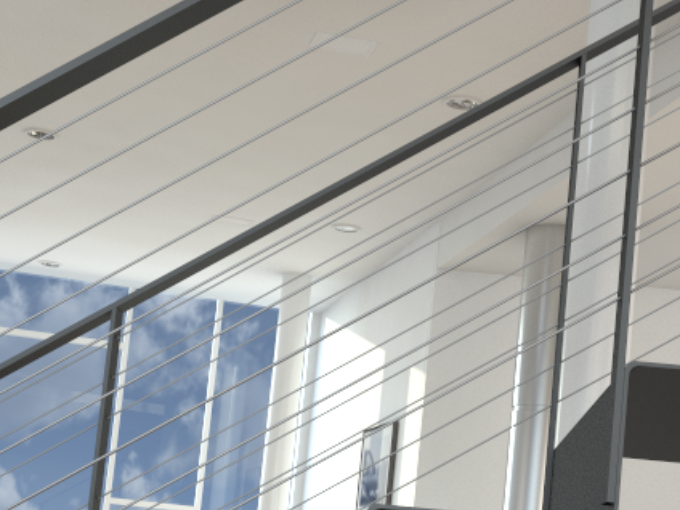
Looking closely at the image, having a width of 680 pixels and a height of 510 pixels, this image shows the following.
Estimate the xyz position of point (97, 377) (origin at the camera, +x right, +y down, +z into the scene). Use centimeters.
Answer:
(-135, 68, 787)

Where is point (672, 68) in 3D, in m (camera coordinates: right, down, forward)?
(0.85, -0.47, 3.70)

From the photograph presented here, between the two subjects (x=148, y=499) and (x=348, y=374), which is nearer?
(x=348, y=374)

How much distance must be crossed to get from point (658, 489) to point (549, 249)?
125 centimetres

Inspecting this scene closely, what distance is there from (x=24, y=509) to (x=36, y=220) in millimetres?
1876

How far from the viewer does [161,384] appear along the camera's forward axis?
26.1 feet

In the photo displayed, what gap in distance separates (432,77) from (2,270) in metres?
4.24

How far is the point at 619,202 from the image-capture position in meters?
3.08

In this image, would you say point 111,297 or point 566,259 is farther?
point 111,297

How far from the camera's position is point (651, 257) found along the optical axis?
5.25 m

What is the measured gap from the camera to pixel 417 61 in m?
4.16

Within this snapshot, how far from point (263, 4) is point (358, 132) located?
104 cm

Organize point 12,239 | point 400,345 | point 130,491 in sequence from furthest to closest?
point 130,491 > point 12,239 > point 400,345

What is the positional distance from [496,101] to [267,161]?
2.94 metres

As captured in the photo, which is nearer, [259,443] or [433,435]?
[433,435]

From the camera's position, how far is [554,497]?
2152 mm

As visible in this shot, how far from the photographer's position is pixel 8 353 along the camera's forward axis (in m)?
7.80

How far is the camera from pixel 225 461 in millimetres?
7937

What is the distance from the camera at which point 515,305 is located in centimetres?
575

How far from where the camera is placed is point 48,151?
5.47 metres

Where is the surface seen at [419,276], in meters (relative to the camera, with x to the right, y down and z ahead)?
(0.34, 0.09, 6.06)

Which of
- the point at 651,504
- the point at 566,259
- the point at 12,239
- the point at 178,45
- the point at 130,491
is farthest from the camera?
the point at 130,491

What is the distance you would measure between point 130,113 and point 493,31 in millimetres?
1520
